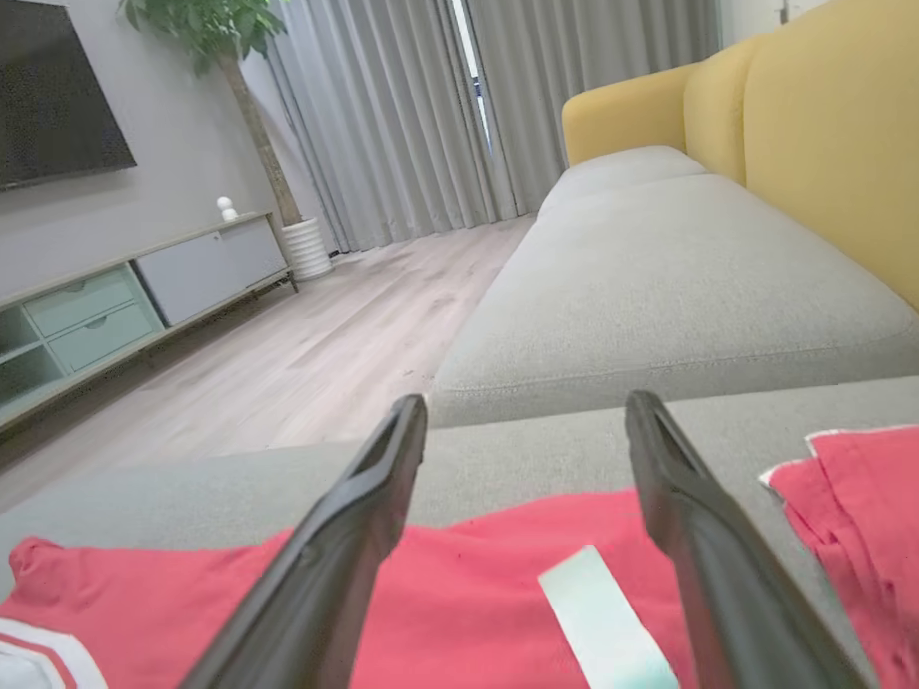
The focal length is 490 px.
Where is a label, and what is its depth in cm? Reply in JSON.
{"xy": [598, 619], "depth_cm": 17.5}
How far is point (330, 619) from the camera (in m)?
0.064
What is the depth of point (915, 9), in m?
0.502
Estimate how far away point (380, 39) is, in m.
3.242
